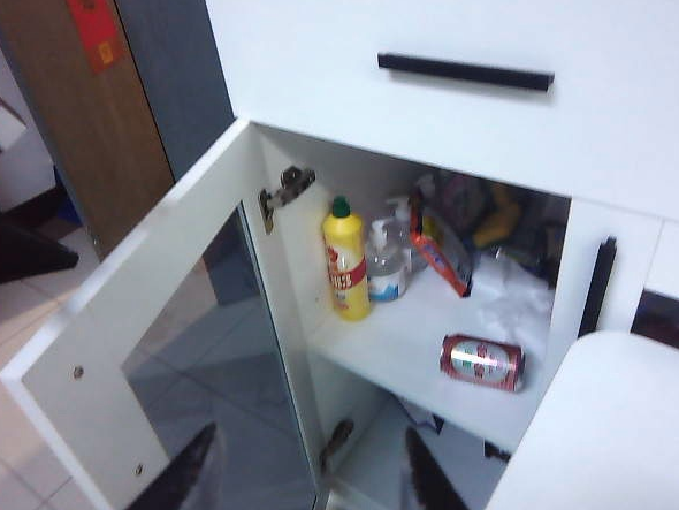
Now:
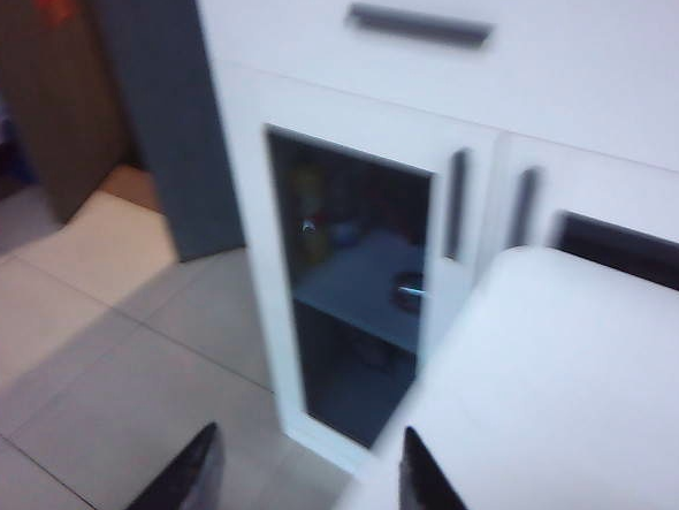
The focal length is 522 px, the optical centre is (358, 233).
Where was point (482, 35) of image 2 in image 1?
[537, 85]
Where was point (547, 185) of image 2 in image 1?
[627, 259]
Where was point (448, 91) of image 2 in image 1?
[498, 148]
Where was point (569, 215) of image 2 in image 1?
[657, 295]
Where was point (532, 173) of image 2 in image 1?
[607, 244]
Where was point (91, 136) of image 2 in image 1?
[138, 178]
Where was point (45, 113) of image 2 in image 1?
[92, 158]
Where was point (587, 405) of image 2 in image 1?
out of view
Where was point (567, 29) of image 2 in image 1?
[651, 74]
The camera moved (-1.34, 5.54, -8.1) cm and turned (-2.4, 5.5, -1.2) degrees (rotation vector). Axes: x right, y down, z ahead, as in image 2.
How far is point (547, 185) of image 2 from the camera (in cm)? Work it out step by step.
Match in image 1: (627, 259)
Lens distortion: small
Corrected for the turn = (627, 259) rotated by (2.4, -5.5, 1.2) degrees = (566, 241)
Parallax in y = 241 − 185 = 56 px
Pixels from centre = 241 − 233 = 8 px
Depth = (focal length × move down − pixels from centre × move ahead) ÷ parallax = (522 × 5.54 − 8 × (-8.1)) ÷ 56 = (2891.88 − (-64.8)) ÷ 56 = 2956.68 ÷ 56 = 52.8 cm
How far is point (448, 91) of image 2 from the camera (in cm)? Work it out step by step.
Match in image 1: (498, 148)
Lens distortion: small
Corrected for the turn = (498, 148) rotated by (2.4, -5.5, 1.2) degrees = (448, 130)
Parallax in y = 130 − 91 = 39 px
Pixels from centre = 130 − 233 = -103 px
Depth = (focal length × move down − pixels from centre × move ahead) ÷ parallax = (522 × 5.54 − (-103) × (-8.1)) ÷ 39 = (2891.88 − 834.3) ÷ 39 = 2057.58 ÷ 39 = 52.8 cm
